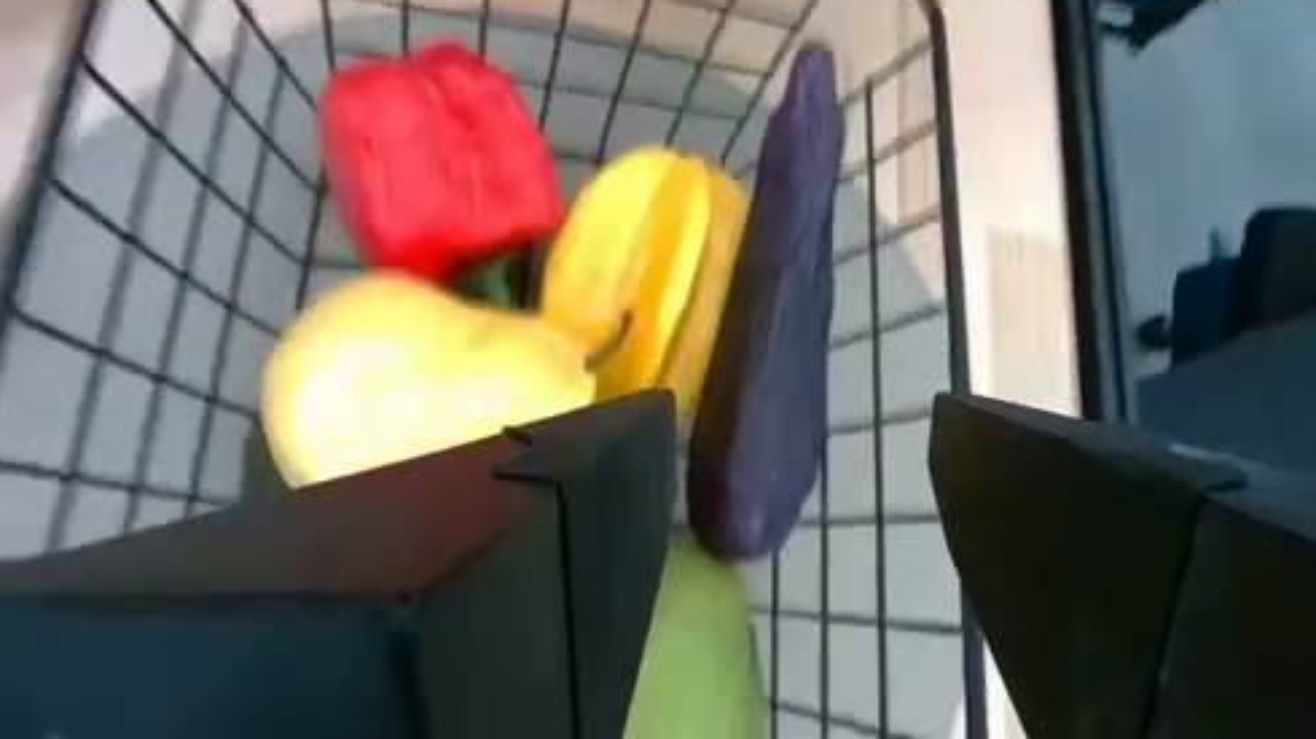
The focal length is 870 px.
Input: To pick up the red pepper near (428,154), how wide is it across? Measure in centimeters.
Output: 6.3 cm
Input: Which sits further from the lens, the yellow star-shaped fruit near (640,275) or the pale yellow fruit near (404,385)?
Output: The yellow star-shaped fruit, by depth.
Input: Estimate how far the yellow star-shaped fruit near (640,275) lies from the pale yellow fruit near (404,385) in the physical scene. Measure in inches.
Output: approx 3.3 in
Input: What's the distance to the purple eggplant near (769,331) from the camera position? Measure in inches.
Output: I'd say 9.9 in.
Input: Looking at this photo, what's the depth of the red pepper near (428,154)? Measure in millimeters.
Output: It's roughly 255 mm from the lens.
